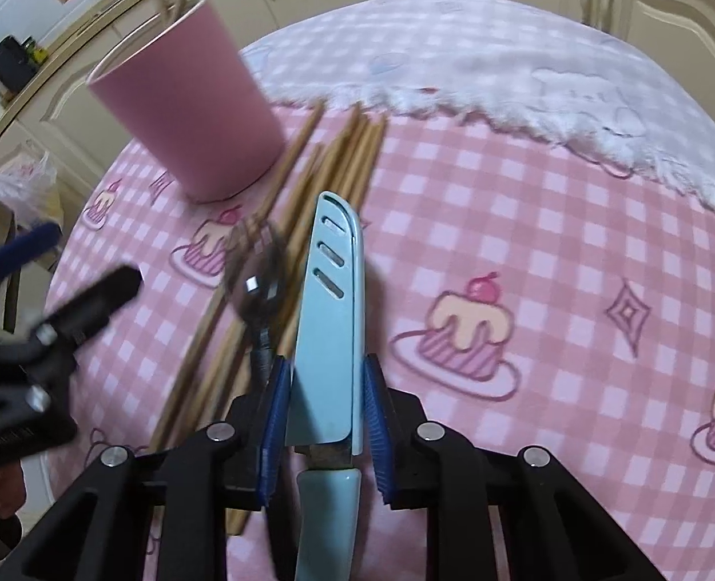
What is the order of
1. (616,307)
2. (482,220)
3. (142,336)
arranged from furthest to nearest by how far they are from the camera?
(142,336), (482,220), (616,307)

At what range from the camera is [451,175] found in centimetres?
17.1

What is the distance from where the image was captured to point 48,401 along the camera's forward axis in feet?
0.228

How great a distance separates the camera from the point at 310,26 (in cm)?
27.6

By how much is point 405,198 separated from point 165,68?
5.31 inches

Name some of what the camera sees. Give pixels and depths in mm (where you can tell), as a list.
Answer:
- metal spoon (260, 279): 146 mm
- light blue sheathed knife (329, 313): 126 mm
- white lace cloth (523, 67)

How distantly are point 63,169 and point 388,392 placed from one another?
1324 millimetres

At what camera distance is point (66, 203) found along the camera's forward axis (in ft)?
3.081

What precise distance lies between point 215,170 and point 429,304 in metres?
0.139

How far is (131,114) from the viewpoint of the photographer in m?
0.136

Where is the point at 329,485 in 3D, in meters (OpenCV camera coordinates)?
(-0.009, 0.069, 0.111)

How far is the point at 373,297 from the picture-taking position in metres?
0.157

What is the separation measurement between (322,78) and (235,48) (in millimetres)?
89

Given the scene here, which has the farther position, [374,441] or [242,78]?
[242,78]

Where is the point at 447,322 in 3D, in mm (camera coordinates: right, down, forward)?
(38, 13, 145)

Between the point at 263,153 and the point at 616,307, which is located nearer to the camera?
the point at 616,307

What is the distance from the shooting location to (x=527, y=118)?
167 mm

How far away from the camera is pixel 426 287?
0.153 metres
